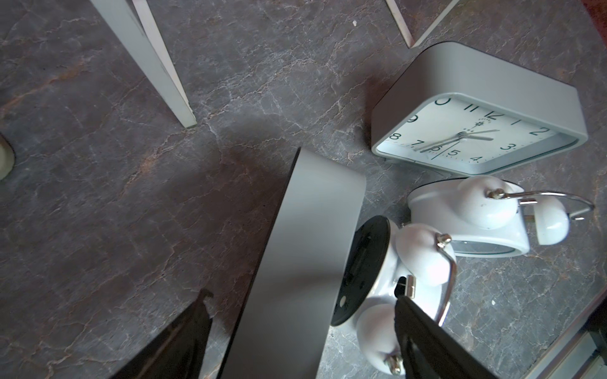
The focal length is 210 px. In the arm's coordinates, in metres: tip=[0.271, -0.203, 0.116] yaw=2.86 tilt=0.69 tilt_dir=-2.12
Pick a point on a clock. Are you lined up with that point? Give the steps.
Clock: pixel (471, 115)
Going straight down, the gripper lands at: (299, 304)
Offset right in the image ≈ 0.147 m
Offset up in the image ≈ 0.118 m
Image right, in the arm's axes = (cos(yaw), sin(yaw)) = (cos(2.86), sin(2.86)) = (-0.961, 0.278)
Image up, in the arm's axes = (-sin(yaw), cos(yaw)) = (-0.278, -0.961)
Move = offset right · image right + offset up · image up = 0.147 · (-0.961, 0.278) + 0.118 · (-0.278, -0.961) = (-0.174, -0.073) m
New position = tip + move = (0.271, -0.203) + (-0.174, -0.073) = (0.097, -0.276) m
Length of the move = √((-0.174)² + (-0.073)²) = 0.189 m
Lined up (within 0.02 m)? 0.189 ≥ 0.02, so no
